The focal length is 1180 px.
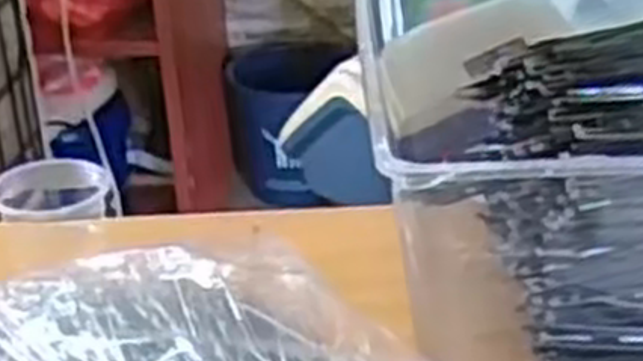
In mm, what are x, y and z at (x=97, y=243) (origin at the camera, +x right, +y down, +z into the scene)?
(-129, 37, 689)

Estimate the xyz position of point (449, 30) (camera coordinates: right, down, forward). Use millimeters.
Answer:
(103, -120, 954)

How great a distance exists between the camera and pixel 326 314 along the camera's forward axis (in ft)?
1.997

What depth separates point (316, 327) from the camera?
604 mm

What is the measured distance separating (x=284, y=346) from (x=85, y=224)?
16.7cm

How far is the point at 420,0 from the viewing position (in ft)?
5.705

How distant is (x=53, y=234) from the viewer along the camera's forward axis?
0.681m

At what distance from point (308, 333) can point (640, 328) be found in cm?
16.6

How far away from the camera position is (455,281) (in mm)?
588

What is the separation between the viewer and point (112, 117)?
6.197 ft

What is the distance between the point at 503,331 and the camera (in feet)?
1.967

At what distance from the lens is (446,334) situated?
565mm

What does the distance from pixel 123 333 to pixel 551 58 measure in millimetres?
287

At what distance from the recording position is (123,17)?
5.767 feet

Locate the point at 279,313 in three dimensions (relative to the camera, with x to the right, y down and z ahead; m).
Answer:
(-0.021, 0.068, 0.605)
